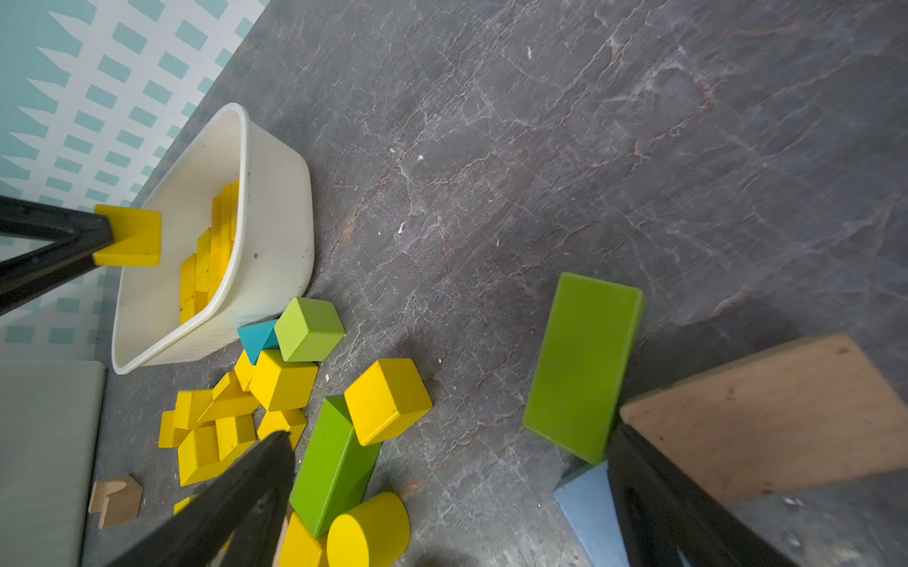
To get the green block located at x=594, y=317 over to the yellow cube located at x=386, y=396, would it have to go right or left in the image?
left
If the gripper moves 2 cm straight forward, do its fingertips undershoot the position level with the green block located at x=594, y=317?
yes
Which way in the image should the gripper move, vertically, to close in on the green block located at x=594, y=317? Reply with up or down.
up
